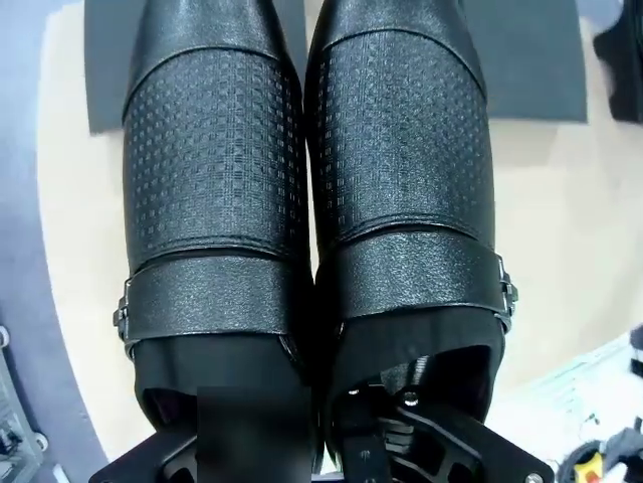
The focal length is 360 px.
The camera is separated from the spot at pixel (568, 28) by thirty-four centimetres.
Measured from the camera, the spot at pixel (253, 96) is eleven centimetres away.
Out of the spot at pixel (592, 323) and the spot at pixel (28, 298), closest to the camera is the spot at pixel (592, 323).
